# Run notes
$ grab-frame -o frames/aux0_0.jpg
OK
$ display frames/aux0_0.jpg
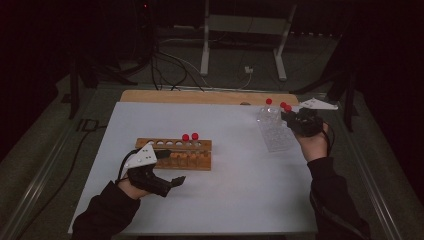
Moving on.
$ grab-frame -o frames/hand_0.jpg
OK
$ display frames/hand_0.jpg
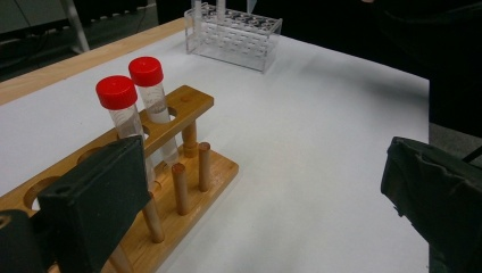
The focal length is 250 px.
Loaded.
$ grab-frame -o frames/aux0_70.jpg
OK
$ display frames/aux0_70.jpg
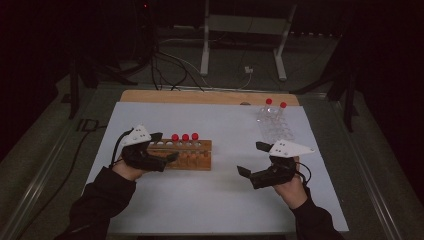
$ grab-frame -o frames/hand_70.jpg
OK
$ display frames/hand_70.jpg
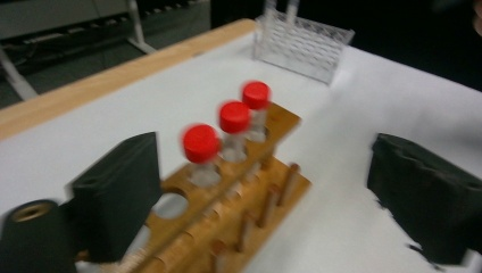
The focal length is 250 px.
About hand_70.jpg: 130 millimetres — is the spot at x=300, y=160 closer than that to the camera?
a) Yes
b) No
b
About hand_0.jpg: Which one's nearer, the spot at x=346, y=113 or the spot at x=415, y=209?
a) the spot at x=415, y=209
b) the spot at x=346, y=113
a
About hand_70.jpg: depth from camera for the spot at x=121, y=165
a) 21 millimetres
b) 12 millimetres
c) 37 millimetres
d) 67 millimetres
d
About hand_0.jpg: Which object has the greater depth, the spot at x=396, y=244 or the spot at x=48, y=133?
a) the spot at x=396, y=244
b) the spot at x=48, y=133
b
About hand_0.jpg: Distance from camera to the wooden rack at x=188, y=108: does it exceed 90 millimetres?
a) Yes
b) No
a
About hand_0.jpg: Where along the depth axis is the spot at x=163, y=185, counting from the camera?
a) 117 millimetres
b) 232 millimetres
b
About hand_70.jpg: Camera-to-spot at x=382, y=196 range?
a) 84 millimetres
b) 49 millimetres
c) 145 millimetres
a
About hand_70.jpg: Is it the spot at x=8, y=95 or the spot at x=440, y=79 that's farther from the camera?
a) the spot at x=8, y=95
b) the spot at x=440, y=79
a
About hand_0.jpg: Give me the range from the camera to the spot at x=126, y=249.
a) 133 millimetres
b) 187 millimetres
b
